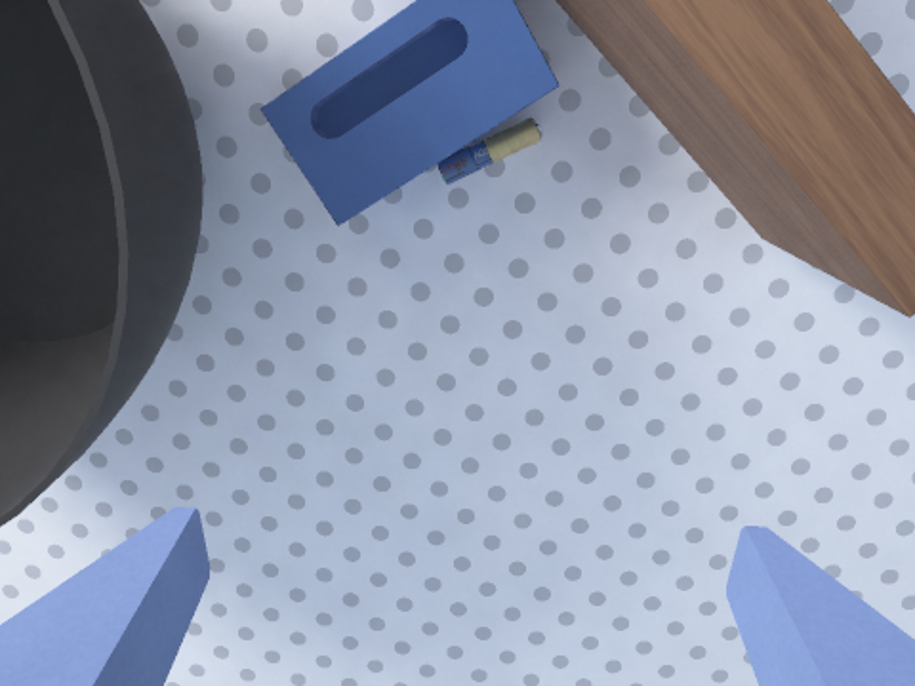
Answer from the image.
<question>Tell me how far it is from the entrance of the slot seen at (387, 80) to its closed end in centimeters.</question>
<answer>around 1 centimetre</answer>
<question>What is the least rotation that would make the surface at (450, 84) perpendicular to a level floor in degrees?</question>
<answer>around 90°</answer>
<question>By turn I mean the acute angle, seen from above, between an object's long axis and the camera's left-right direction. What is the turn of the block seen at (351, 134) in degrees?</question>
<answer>around 32°</answer>
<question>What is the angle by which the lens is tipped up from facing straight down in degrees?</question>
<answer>around 19°</answer>
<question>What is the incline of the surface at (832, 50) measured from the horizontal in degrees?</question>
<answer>around 0°</answer>
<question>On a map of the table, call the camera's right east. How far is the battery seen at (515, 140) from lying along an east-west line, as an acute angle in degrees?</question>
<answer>around 25°</answer>
